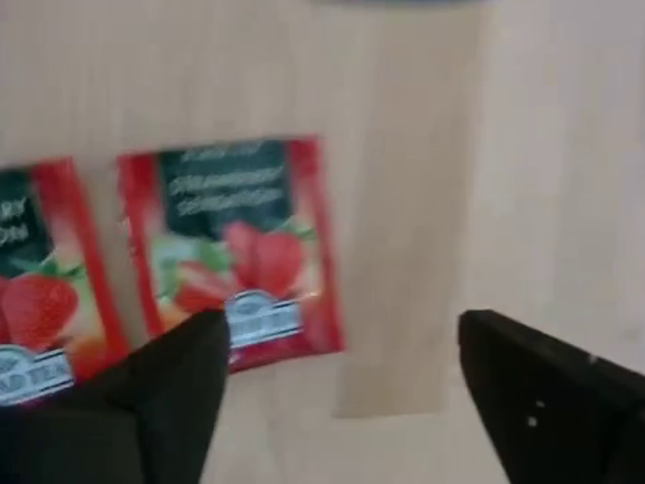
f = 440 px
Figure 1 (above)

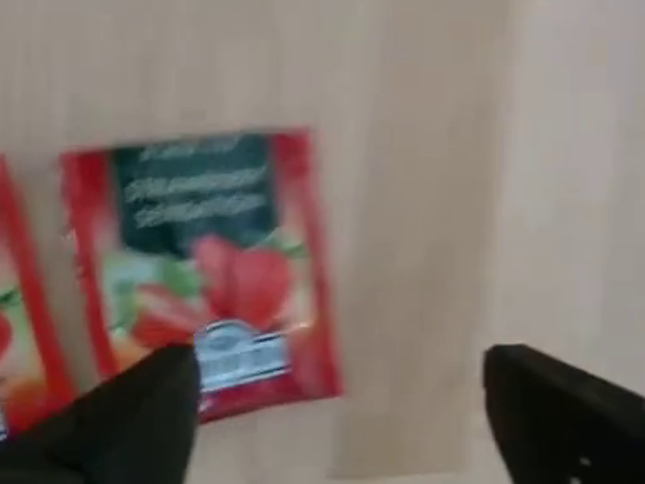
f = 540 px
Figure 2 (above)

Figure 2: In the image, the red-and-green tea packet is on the left.
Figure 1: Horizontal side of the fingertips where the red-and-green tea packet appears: left
